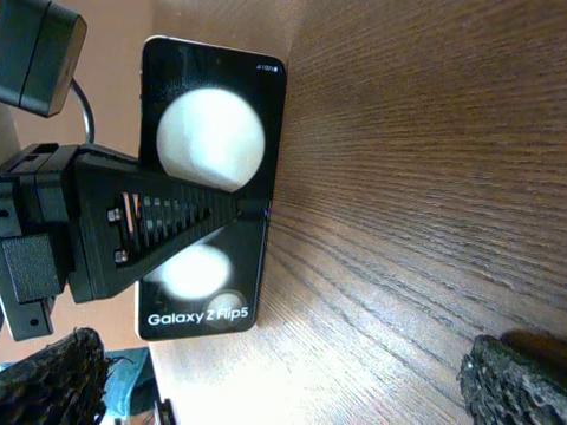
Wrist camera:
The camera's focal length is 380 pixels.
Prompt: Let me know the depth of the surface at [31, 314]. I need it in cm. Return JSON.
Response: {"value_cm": 15.2}

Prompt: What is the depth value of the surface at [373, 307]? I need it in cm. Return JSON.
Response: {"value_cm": 13.8}

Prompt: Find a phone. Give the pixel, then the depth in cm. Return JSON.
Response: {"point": [212, 130], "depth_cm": 19.7}

